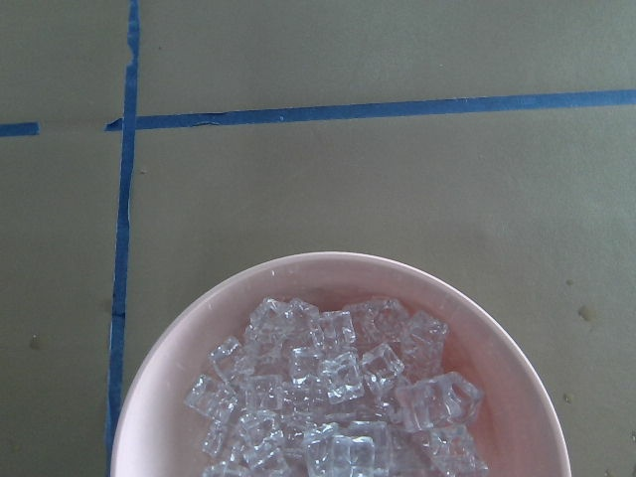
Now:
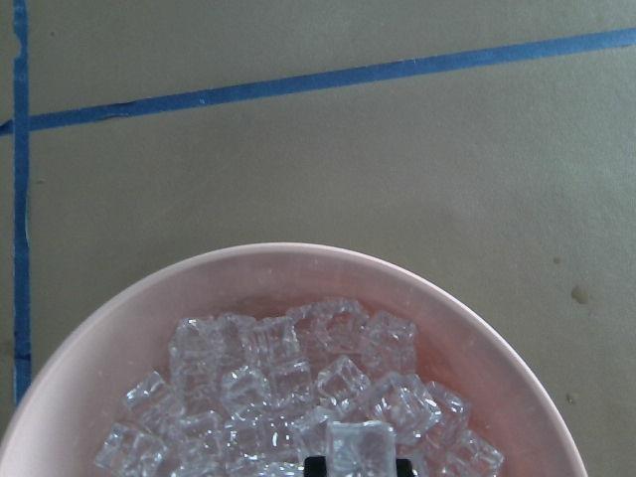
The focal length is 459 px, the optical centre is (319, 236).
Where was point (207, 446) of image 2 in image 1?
[269, 400]
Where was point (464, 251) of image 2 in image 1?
[491, 267]
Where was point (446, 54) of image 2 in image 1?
[494, 96]
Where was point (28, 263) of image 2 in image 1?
[128, 239]
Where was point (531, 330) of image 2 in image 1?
[540, 338]
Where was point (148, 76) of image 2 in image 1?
[238, 91]
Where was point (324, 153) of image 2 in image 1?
[380, 172]
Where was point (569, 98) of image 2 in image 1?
[597, 145]
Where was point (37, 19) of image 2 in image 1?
[147, 33]
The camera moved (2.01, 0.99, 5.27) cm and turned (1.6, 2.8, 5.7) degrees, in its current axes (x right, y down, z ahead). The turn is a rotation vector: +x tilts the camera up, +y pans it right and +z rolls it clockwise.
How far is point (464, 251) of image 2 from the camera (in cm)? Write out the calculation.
In image 1: (491, 267)
Lens distortion: small
Without the rotation = (491, 267) rotated by (-1.6, -2.8, -5.7) degrees = (469, 263)
Parallax in y = 263 - 251 = 12 px
Pixels from centre = 263 - 236 = 27 px
Depth = (focal length * move down - pixels from centre * move ahead) / parallax = (459 * 0.99 - 27 * 5.27) / 12 = (454.41 - 142.29) / 12 = 312.12 / 12 = 26.0 cm
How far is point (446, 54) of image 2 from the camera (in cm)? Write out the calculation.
In image 1: (494, 96)
Lens distortion: small
Without the rotation = (494, 96) rotated by (-1.6, -2.8, -5.7) degrees = (454, 97)
Parallax in y = 97 - 54 = 43 px
Pixels from centre = 97 - 236 = -139 px
Depth = (focal length * move down - pixels from centre * move ahead) / parallax = (459 * 0.99 - (-139) * 5.27) / 43 = (454.41 - (-732.53)) / 43 = 1186.94 / 43 = 27.6 cm
